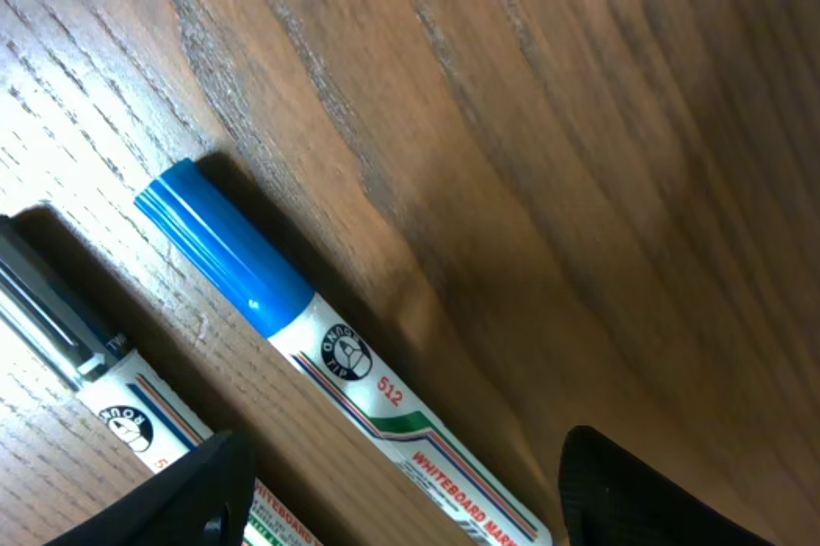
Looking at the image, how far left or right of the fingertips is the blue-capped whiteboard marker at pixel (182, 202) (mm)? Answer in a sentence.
To line the gripper up with the blue-capped whiteboard marker at pixel (182, 202), it needs to move 43 mm to the left.

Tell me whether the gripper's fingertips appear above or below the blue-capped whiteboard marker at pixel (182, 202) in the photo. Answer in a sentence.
In the photo, the gripper's fingertips are below the blue-capped whiteboard marker at pixel (182, 202).

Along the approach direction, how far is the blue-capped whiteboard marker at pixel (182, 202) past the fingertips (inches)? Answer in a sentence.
The forward offset of the blue-capped whiteboard marker at pixel (182, 202) from the gripper's fingertips along the approach axis is 0.9 in.

